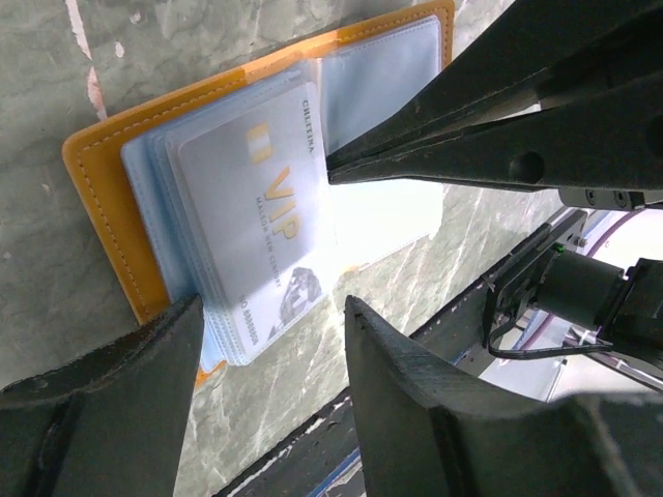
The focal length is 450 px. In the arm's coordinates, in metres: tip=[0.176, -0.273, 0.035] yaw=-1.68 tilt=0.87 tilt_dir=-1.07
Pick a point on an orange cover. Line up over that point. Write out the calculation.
Orange cover: pixel (92, 147)
Going straight down, the gripper lands at: (253, 292)
Gap right in the image ≈ -0.042 m
Gap up in the image ≈ 0.055 m
Image right, in the arm's axes = (cos(yaw), sin(yaw)) = (cos(-1.68), sin(-1.68)) = (-0.109, -0.994)
Image up, in the arm's axes = (-sin(yaw), cos(yaw)) = (0.994, -0.109)
Move = gap right * image right + gap up * image up = -0.042 * (-0.109, -0.994) + 0.055 * (0.994, -0.109) = (0.059, 0.036) m
Goal = tip + move = (0.176, -0.273) + (0.059, 0.036) = (0.235, -0.237) m
Length of the move = sqrt(0.059^2 + 0.036^2) = 0.069 m
Lined up to begin with (within 0.02 m)? 0.069 >= 0.02, so no
